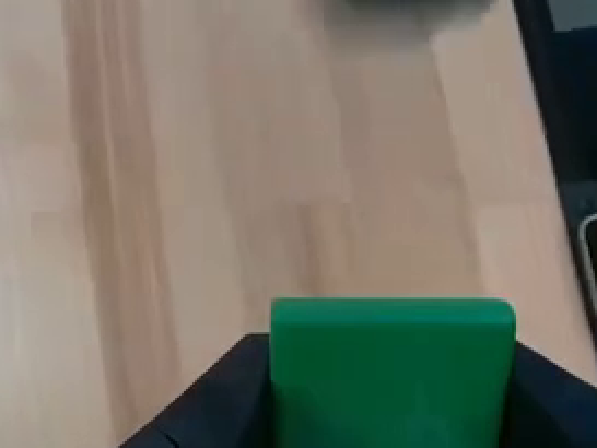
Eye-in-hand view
distance from camera to the point at x=403, y=193? Round it. Write numbers in words.
Twenty-six centimetres

Figure out the depth difference between the point at x=580, y=228 and the closer point at x=394, y=420
Round it. Write numbers in words.
Nineteen centimetres

Say the depth of the point at x=442, y=403. Round it. Write numbers in words.
Nine centimetres

Distance of the point at x=132, y=342 from the lens? Round it. Write numbers in words.
Twenty-two centimetres

In this picture, how far from the camera is the point at x=326, y=88? Round it. Write numbers in words.
Twenty-six centimetres

distance from camera to the point at x=427, y=99? Round it. Write numbers in words.
Twenty-eight centimetres

how far apart the point at x=132, y=342 and the point at x=326, y=88
Round it. Write numbers in words.
Twelve centimetres

